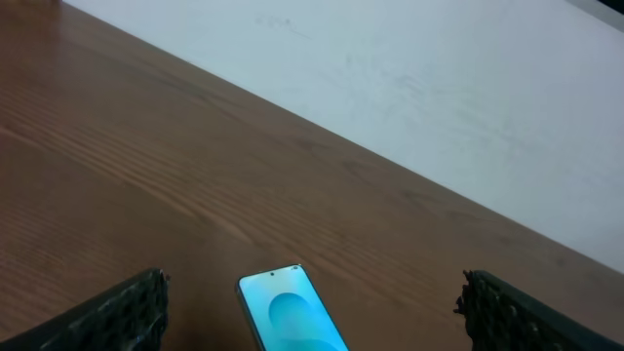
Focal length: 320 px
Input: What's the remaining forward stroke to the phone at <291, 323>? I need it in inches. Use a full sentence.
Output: The along-axis distance from the fingertips to the phone at <291, 323> works out to 4.2 inches.
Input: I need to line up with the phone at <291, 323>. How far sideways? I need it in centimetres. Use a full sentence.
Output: The sideways correction needed to align the end effector with the phone at <291, 323> is 1.9 centimetres to the left.
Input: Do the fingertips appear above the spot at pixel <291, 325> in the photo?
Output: Yes.
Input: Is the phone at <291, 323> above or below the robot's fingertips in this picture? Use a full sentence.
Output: In the picture, the phone at <291, 323> is below the robot's fingertips.
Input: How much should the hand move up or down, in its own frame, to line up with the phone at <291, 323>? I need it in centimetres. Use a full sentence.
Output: For the arm to point straight at the phone at <291, 323>, its up/down shift in the gripper's own frame is 14.8 centimetres down.
